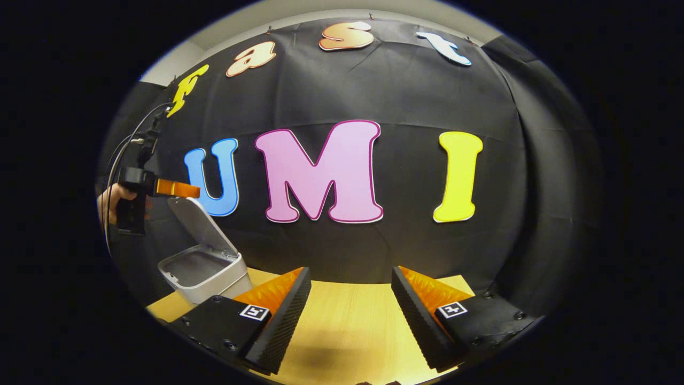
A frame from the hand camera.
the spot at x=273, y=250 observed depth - 0.56 metres
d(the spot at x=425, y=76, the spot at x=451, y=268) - 0.80 metres
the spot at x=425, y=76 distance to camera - 0.38 metres
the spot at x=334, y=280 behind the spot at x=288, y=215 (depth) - 0.09 metres
